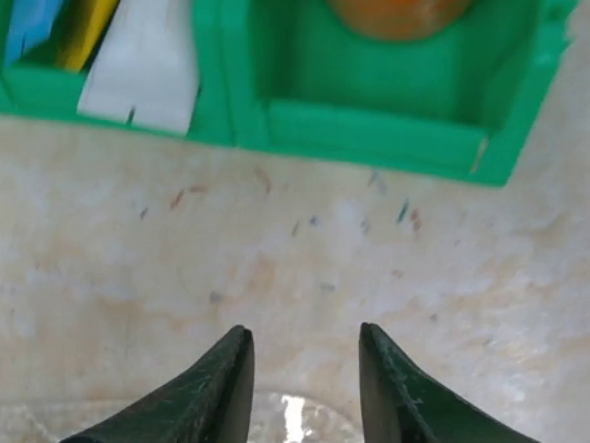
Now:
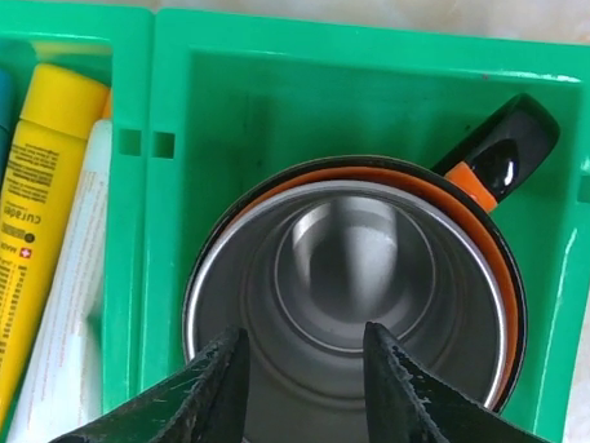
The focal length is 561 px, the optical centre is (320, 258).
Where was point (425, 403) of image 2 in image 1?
on the gripper
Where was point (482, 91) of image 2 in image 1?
out of view
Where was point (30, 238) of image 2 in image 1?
out of view
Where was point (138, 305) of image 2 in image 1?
out of view
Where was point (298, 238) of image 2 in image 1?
out of view
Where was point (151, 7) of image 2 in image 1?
out of view
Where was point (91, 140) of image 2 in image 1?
out of view
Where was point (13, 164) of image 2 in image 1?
out of view
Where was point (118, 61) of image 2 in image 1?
out of view
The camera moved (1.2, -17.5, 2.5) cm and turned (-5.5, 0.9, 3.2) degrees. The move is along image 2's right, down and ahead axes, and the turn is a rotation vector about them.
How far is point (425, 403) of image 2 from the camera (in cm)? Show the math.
In image 1: it moves with the camera, so can't triangulate
Estimated depth ≈ 9.1 cm
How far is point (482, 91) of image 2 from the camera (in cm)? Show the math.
In image 1: out of view, so can't triangulate
Estimated depth ≈ 15.1 cm
